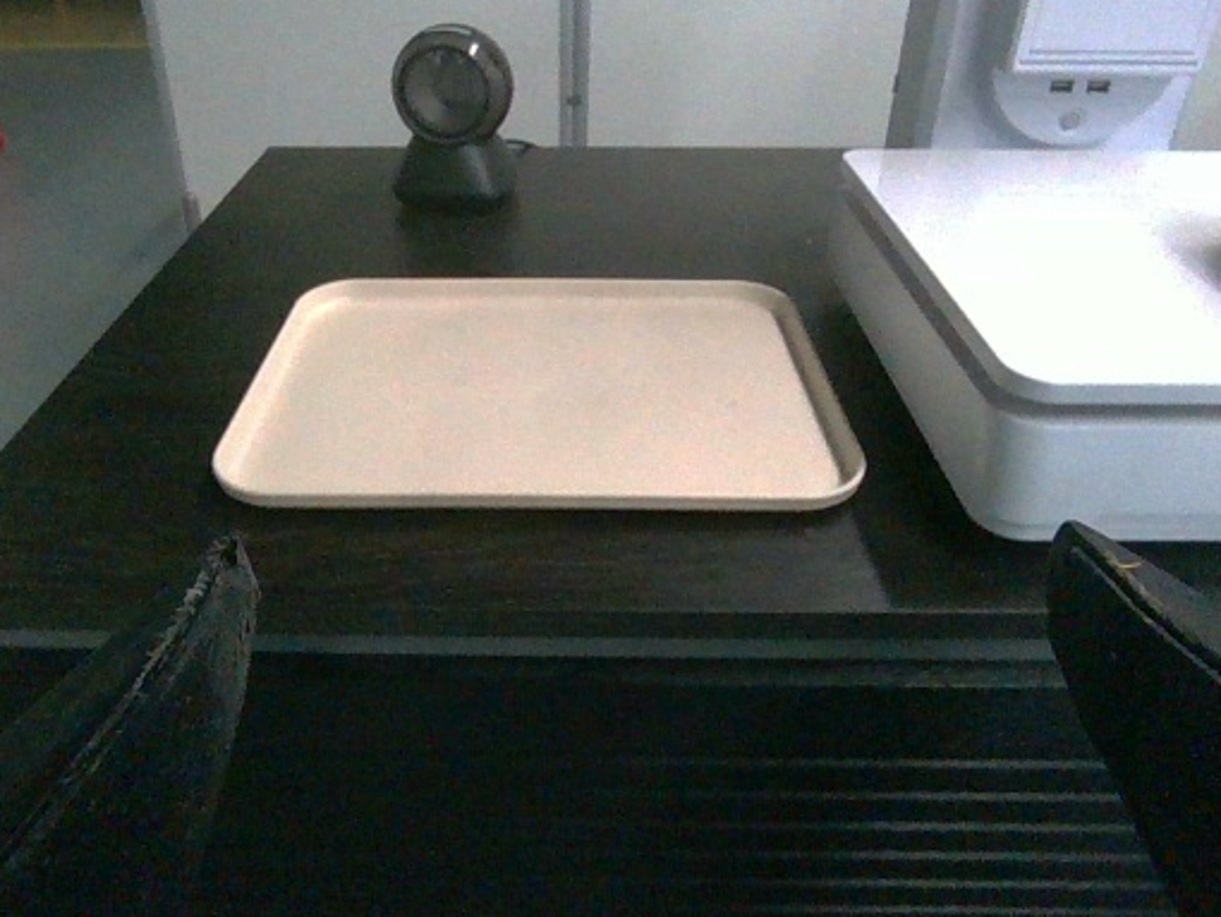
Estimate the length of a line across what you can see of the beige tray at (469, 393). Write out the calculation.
Real size ≈ 29.8 cm
Edge pixels: (248, 392), (834, 396)
Size in pixels = √((834 - 248)² + (396 - 392)²) = 586 px
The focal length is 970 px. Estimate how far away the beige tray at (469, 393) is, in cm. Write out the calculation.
Distance from the camera = focal length · real size / size in pixels = 970 · 29.8 / 586 = 49.3 cm
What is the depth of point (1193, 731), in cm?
7.9
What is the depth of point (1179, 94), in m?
0.652
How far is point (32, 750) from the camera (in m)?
0.071
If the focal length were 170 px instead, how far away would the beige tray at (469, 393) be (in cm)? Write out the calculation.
Distance from the camera = focal length · real size / size in pixels = 170 · 29.8 / 586 = 8.6 cm
